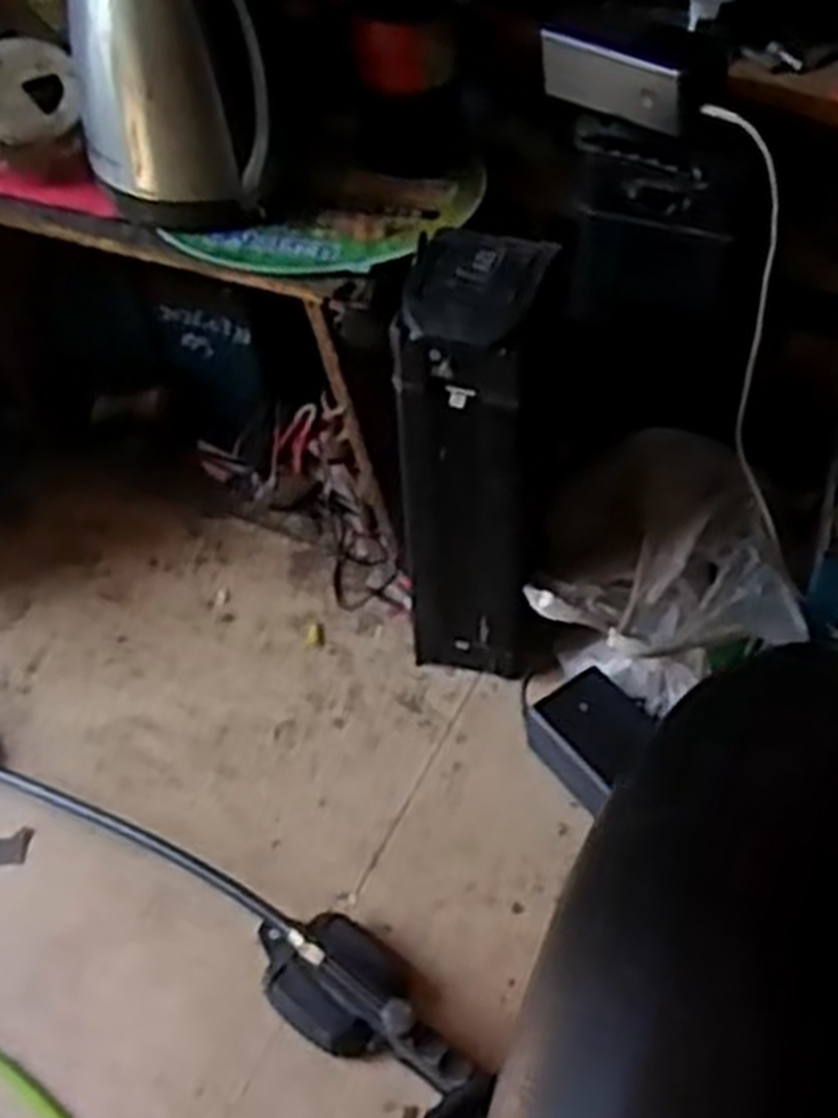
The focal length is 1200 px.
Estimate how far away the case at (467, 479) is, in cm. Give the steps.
Edge pixels: (481, 231), (444, 666)
True size: about 33.0 cm
Apparent size = sqrt((481 - 444)^2 + (666 - 231)^2) = 437 px
Distance from the camera = focal length * true size / apparent size = 1200 * 33.0 / 437 = 90.6 cm
